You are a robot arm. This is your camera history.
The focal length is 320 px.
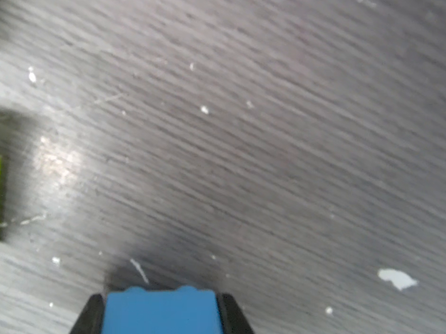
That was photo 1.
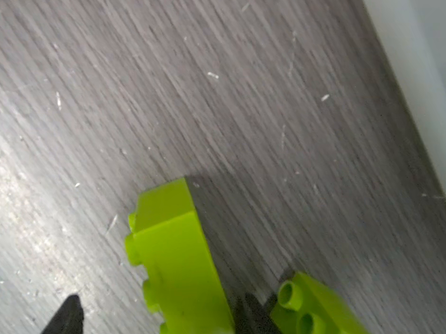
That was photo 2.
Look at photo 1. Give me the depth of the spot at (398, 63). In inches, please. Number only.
3.5
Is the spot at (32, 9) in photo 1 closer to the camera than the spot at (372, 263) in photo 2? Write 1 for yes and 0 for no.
1
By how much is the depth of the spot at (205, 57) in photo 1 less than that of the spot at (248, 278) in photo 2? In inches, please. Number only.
2.4
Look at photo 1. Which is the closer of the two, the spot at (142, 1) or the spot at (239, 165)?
spot at (142, 1)
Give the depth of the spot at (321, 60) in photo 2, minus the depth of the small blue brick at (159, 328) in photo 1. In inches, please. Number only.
1.7
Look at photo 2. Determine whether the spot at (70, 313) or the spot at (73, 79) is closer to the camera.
spot at (70, 313)
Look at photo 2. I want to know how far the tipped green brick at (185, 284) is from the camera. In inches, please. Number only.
3.9
